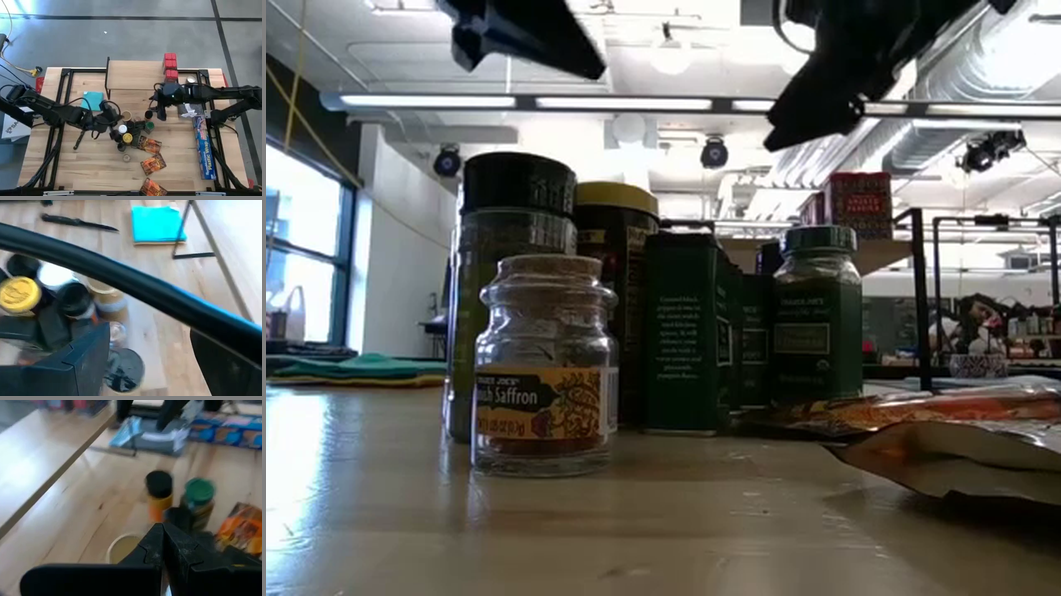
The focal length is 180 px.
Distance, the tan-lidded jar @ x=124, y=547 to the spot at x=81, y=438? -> around 8.1 in
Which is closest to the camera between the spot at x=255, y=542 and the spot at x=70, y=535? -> the spot at x=255, y=542
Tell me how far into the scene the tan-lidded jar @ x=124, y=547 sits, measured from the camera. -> around 8.5 in
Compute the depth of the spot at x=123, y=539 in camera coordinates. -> around 8.7 in
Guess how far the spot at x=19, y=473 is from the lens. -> around 10.8 in
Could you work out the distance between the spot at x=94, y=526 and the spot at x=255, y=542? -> around 11.8 in
